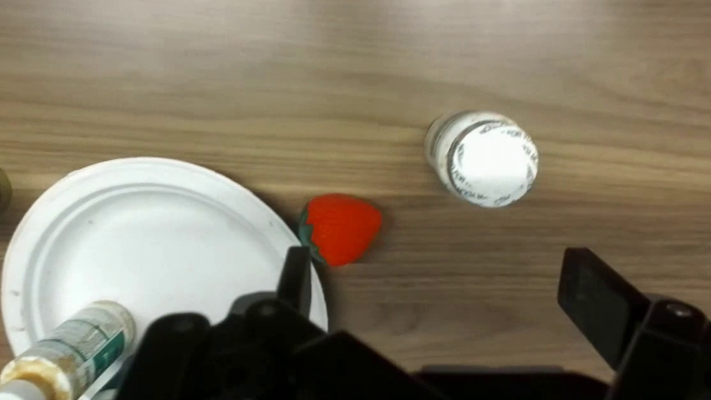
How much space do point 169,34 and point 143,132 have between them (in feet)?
0.21

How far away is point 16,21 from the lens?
0.945 ft

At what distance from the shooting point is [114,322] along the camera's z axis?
12.20 inches

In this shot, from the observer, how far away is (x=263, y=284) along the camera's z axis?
1.048 ft

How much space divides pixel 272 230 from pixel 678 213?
260 millimetres

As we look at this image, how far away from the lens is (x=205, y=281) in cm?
32.1

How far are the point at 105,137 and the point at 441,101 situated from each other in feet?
0.71

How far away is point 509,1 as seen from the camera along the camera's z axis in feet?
0.91

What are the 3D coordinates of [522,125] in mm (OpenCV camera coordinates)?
(104, -47, 295)

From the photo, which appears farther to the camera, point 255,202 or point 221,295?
point 221,295

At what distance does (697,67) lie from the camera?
28.4 centimetres

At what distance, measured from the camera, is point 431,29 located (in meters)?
0.28

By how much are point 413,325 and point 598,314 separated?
20.0 centimetres

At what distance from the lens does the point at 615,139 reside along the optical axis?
295 mm

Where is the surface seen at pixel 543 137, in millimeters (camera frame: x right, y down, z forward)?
(118, -39, 296)

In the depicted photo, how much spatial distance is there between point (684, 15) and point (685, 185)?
10.3 cm

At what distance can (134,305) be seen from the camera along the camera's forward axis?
327mm

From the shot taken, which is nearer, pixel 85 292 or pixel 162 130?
pixel 162 130

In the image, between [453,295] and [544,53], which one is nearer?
[544,53]

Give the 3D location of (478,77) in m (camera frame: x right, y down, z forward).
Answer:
(0.076, -0.076, 0.289)

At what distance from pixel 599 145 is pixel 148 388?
0.29 metres
